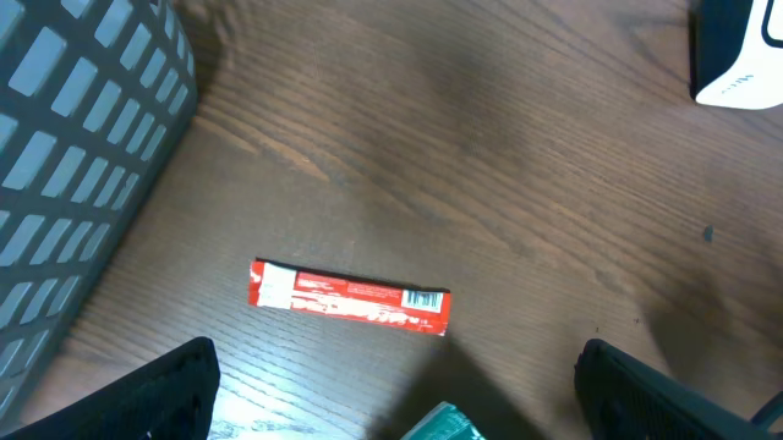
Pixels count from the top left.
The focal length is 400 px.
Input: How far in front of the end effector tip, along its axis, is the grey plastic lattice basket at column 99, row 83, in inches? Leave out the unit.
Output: 5.2
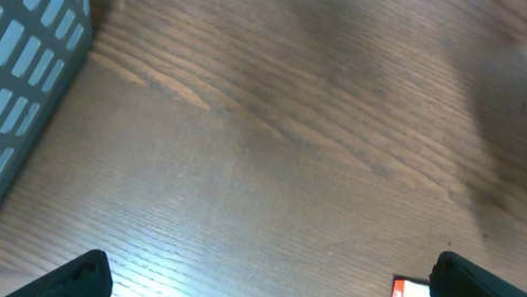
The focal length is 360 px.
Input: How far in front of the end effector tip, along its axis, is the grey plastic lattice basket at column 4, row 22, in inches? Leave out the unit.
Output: 5.2
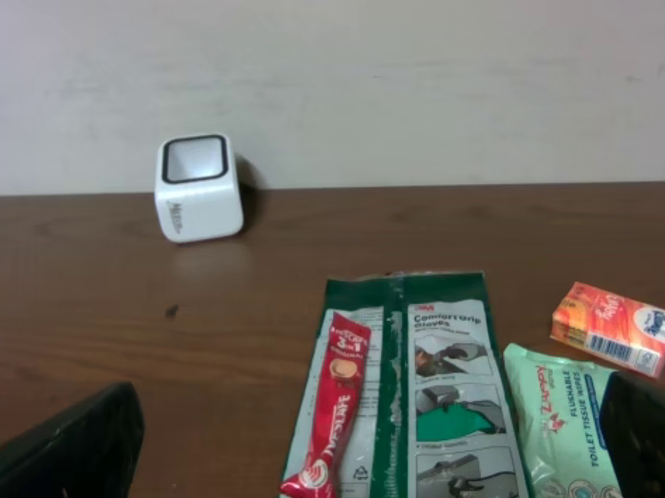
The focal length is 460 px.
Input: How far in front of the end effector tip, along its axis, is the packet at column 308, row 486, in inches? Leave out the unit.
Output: 3.8
